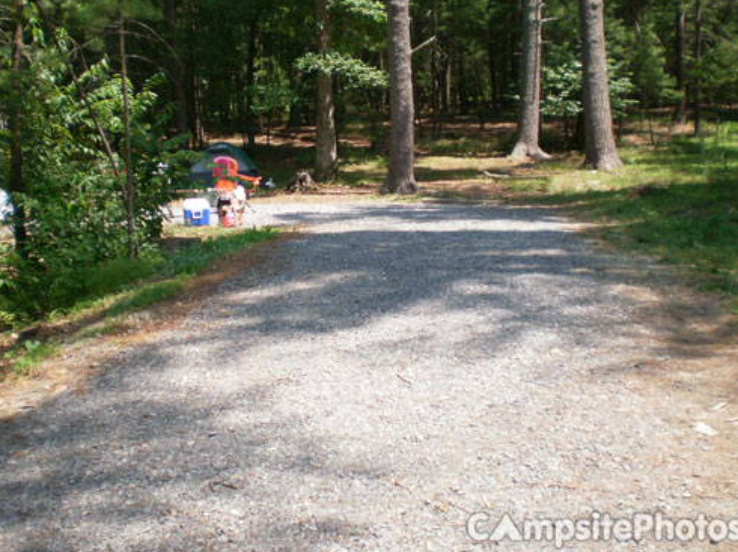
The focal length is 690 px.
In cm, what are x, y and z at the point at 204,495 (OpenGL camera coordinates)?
(-77, -102, -326)

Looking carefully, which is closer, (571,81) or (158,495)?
(158,495)

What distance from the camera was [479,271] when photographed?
6927 millimetres

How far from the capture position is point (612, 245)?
8173 millimetres

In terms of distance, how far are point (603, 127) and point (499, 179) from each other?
266 centimetres

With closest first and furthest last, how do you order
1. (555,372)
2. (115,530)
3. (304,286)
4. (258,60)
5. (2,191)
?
(115,530), (555,372), (304,286), (2,191), (258,60)

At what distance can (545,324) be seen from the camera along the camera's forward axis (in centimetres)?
540

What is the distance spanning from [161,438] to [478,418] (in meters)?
1.78

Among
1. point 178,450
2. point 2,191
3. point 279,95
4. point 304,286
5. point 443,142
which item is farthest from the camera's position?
point 443,142

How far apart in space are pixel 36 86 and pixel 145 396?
5.04 metres

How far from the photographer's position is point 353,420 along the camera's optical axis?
157 inches

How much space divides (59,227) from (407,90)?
907cm

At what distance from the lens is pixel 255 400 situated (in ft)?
14.2

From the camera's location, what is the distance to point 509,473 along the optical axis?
3.34 meters

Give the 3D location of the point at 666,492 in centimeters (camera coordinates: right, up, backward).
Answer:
(132, -96, -310)

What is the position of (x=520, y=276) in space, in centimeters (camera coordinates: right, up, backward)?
(147, 0, -672)

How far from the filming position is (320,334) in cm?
543

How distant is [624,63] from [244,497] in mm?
22523

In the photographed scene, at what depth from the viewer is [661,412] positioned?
3.89 m

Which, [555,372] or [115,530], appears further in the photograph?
[555,372]

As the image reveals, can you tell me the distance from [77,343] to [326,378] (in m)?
2.43

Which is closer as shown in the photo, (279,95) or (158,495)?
(158,495)

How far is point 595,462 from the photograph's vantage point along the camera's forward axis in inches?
134
